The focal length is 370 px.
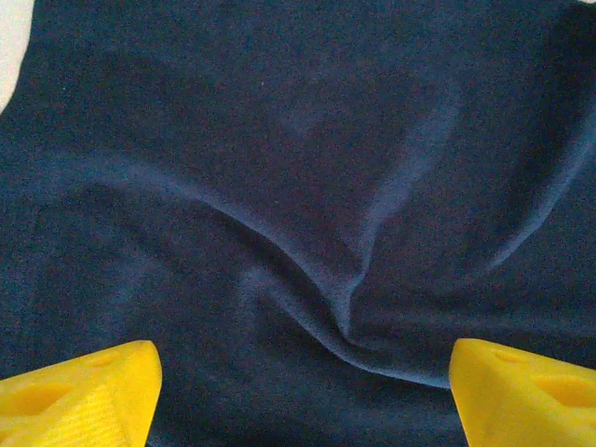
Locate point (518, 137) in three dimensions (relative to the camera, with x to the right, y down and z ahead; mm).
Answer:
(95, -37, 157)

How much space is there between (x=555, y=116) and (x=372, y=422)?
0.159 m

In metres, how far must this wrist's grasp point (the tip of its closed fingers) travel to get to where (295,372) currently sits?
0.080

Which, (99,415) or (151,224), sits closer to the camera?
(99,415)

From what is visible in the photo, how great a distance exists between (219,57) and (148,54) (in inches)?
1.12

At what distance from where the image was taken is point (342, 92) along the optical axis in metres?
0.152

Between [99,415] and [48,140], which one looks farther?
[48,140]

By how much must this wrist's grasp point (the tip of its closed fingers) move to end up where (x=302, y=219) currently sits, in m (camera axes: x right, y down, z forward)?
(0.000, -0.036, 0.064)

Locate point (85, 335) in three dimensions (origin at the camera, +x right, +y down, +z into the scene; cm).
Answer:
(-9.4, 5.0, 16.0)

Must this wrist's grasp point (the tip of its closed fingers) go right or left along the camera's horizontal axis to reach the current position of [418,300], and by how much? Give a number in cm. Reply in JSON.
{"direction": "right", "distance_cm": 5.2}

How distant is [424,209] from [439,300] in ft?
0.138

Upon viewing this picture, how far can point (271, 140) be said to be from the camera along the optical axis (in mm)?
153

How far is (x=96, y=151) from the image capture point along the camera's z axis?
15.0 centimetres

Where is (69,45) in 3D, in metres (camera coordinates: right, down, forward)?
(-0.092, -0.071, 0.145)

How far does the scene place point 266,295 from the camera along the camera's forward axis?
0.530 feet

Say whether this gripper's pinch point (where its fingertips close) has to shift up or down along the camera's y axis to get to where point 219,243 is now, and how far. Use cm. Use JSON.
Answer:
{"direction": "up", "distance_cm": 2.6}

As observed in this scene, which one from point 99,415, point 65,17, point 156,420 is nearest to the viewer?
point 99,415

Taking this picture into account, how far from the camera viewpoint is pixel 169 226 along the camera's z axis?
156 mm

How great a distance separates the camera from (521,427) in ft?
0.215

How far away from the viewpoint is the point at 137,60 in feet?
0.481

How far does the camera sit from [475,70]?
5.99 inches

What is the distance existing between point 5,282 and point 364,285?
15.6 cm

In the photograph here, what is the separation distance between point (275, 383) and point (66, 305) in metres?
0.098

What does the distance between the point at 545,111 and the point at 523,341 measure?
10.3cm

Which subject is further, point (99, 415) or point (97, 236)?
point (97, 236)

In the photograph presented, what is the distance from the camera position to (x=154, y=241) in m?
0.156

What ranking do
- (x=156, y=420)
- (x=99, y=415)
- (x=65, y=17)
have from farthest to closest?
(x=156, y=420) > (x=65, y=17) > (x=99, y=415)
